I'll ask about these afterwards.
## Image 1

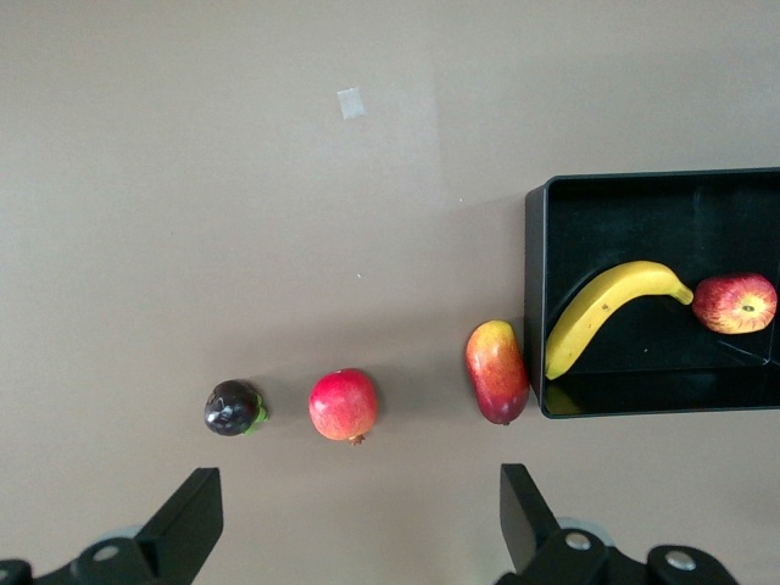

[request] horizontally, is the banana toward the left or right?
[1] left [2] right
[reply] [2]
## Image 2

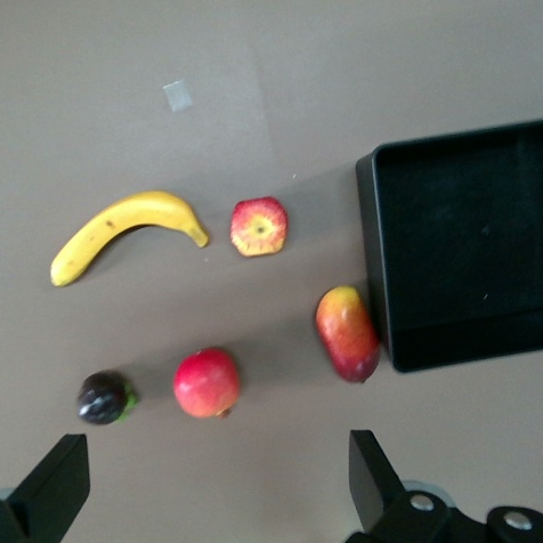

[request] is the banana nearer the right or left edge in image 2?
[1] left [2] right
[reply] [1]
